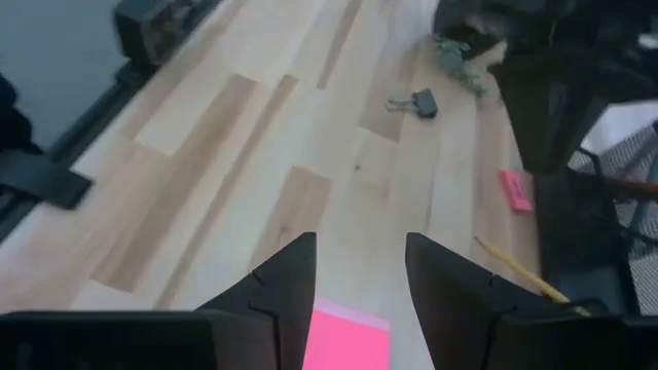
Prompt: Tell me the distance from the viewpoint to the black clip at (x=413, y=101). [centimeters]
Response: Approximately 37.9 centimeters.

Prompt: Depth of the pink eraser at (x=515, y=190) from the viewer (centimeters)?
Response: 35.1 centimeters.

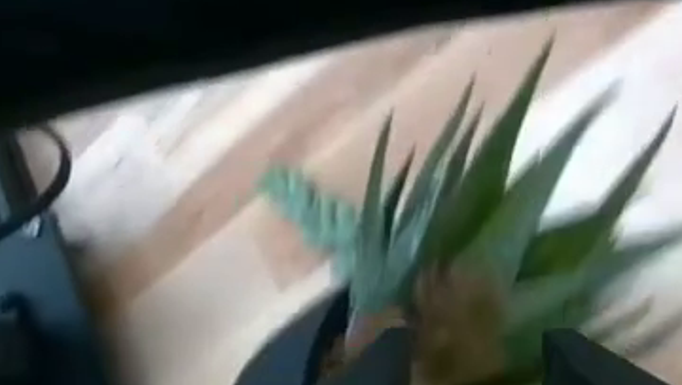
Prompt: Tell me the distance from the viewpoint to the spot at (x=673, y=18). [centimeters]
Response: Approximately 20.0 centimeters.

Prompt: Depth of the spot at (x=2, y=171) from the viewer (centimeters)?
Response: 34.2 centimeters.

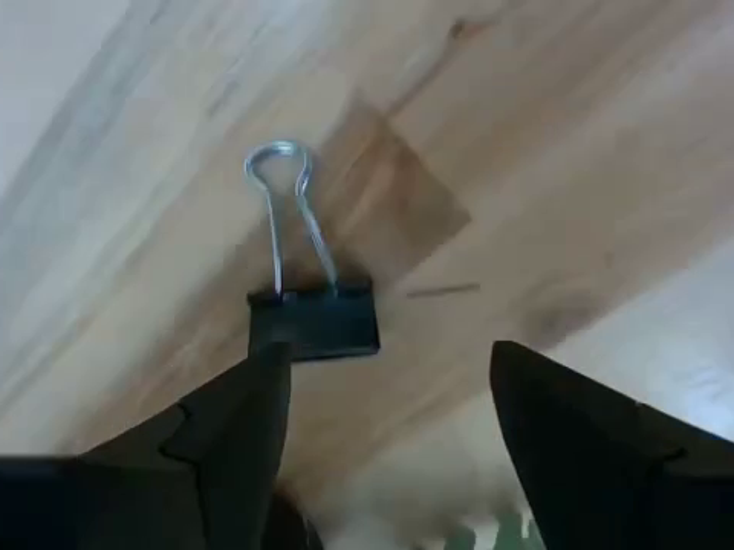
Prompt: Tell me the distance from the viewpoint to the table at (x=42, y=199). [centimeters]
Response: Approximately 12.4 centimeters.

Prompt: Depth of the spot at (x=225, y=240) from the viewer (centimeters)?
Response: 12.6 centimeters.

